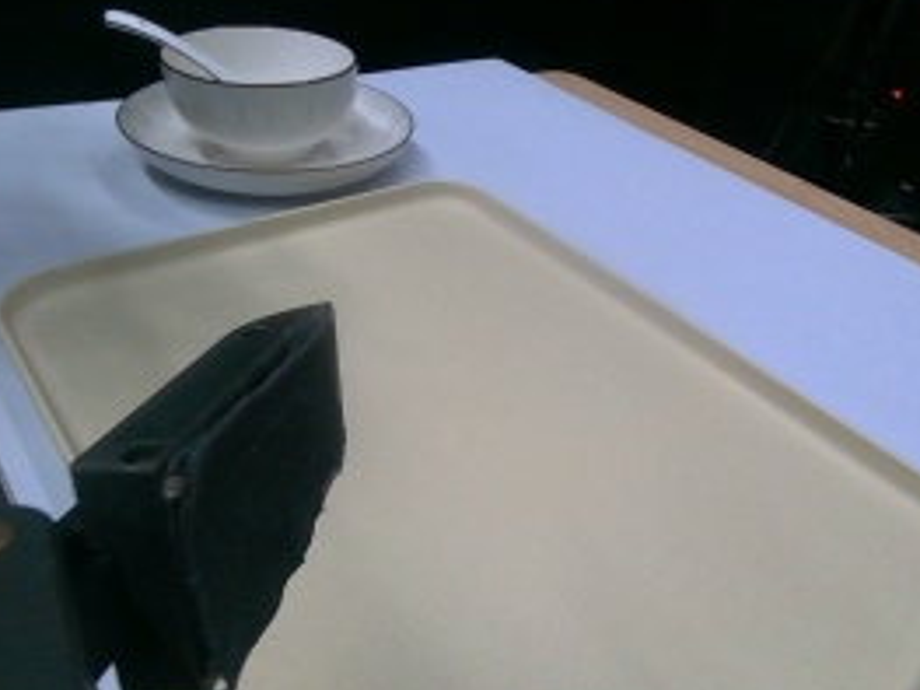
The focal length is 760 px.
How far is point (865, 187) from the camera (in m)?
2.20
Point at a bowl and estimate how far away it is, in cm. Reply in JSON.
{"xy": [267, 110], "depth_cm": 44.1}
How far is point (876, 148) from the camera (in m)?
2.19
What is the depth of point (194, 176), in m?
0.44
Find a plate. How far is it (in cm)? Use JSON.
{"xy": [365, 145], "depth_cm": 51.5}
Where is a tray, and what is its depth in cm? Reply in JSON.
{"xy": [627, 548], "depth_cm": 28.4}
